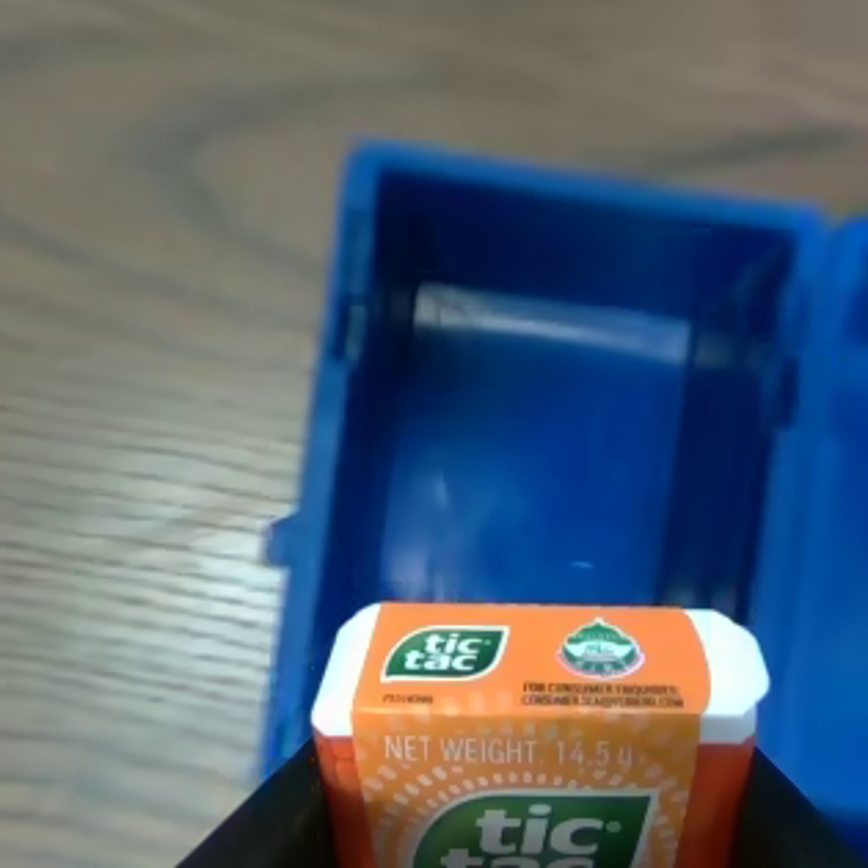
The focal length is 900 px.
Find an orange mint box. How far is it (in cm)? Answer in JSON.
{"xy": [538, 726], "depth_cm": 7.3}
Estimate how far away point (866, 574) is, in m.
0.257
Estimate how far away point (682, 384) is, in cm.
25.8
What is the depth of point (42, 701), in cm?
25.0
